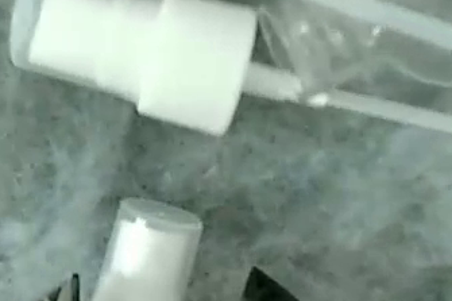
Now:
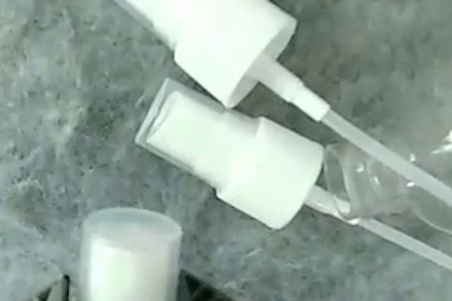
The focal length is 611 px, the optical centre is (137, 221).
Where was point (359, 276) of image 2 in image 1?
[349, 170]
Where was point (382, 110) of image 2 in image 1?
out of view
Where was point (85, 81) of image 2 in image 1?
out of view
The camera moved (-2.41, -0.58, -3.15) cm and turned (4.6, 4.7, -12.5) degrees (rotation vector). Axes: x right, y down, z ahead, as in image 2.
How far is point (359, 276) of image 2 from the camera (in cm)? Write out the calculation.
Match in image 1: (349, 170)
Lens distortion: small
Without the rotation = (349, 170) rotated by (-4.6, -4.7, 12.5) degrees = (295, 260)
Shift in x = 295 - 359 = -64 px
Pixels from centre = 295 - 137 = 158 px
Depth = (focal length * move right - pixels from centre * move ahead) / shift = (611 * (-2.41) - 158 * (-3.15)) / (-64) = (-1472.51 - (-497.7)) / (-64) = -974.81 / (-64) = 15.2 cm
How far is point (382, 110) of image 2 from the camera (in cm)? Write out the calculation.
Match in image 1: out of view, so can't triangulate
Depth: about 15.0 cm
